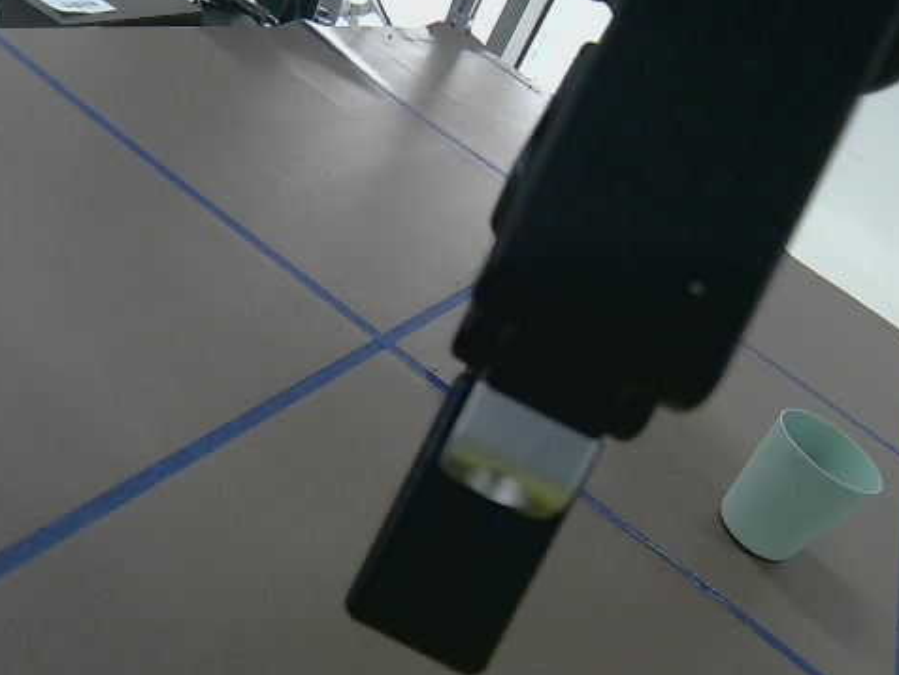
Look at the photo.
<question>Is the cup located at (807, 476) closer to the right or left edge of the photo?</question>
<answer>right</answer>
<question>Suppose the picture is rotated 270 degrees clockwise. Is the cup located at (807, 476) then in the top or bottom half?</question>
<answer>top</answer>
